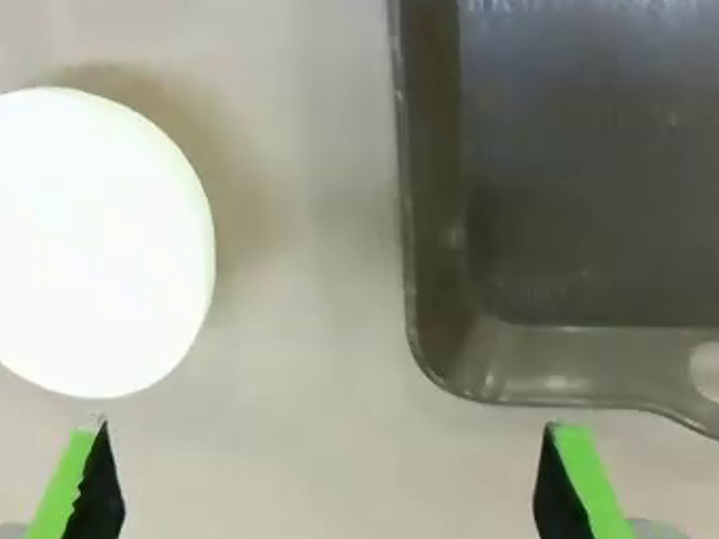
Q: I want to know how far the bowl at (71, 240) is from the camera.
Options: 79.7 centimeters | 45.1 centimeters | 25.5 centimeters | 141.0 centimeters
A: 25.5 centimeters
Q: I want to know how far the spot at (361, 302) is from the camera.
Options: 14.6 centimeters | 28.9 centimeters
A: 28.9 centimeters
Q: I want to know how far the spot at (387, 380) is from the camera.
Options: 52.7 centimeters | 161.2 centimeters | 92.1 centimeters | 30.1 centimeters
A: 30.1 centimeters
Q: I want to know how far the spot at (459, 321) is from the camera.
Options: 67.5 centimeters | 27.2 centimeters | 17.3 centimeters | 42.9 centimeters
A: 27.2 centimeters
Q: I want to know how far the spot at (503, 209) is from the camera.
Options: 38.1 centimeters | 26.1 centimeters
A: 26.1 centimeters
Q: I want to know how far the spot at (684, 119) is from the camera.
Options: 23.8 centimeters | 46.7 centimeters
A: 23.8 centimeters
